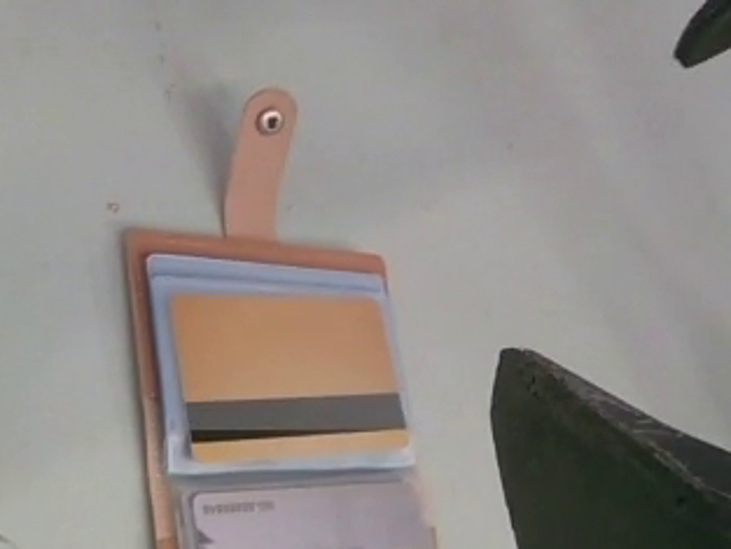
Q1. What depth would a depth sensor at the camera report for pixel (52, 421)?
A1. 285 millimeters.

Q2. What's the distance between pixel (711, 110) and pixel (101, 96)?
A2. 395 millimeters.

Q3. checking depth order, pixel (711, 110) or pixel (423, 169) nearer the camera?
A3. Pixel (423, 169).

